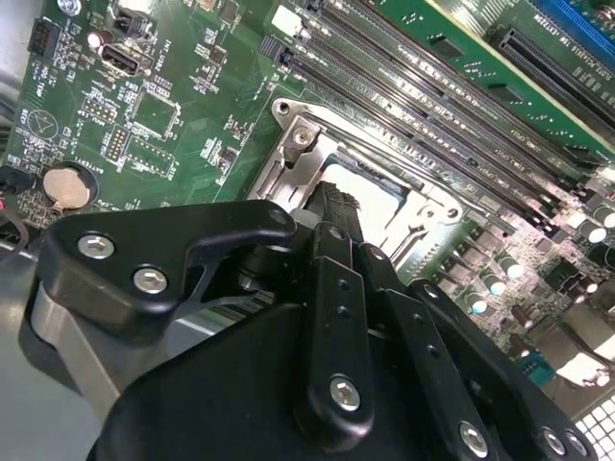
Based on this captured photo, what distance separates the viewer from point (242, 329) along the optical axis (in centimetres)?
7.5

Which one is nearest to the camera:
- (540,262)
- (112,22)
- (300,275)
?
(300,275)

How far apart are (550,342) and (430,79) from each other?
0.512 feet

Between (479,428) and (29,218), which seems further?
(29,218)

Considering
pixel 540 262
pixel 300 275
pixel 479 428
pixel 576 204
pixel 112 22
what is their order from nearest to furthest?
pixel 479 428, pixel 300 275, pixel 112 22, pixel 576 204, pixel 540 262

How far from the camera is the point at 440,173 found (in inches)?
6.83

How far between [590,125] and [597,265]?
0.266ft

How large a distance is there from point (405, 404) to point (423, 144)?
121 mm

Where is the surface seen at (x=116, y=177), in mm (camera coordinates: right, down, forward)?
(-86, -23, 172)

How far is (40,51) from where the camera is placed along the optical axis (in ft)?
0.48

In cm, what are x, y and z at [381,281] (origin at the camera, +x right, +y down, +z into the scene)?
(2.1, 1.5, 10.8)

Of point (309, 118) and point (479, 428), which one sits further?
point (309, 118)

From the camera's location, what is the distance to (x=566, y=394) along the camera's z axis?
0.685 ft

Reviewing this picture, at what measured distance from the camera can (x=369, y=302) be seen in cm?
10.4

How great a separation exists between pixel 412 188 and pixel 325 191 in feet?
0.16

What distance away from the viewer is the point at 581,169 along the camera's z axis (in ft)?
0.55

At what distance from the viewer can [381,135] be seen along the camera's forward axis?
164 mm

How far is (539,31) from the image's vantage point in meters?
0.15

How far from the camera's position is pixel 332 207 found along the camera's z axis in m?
0.14

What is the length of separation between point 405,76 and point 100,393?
146 millimetres

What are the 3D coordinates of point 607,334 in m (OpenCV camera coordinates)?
(0.150, 0.053, 0.187)

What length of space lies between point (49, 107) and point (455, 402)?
0.595ft
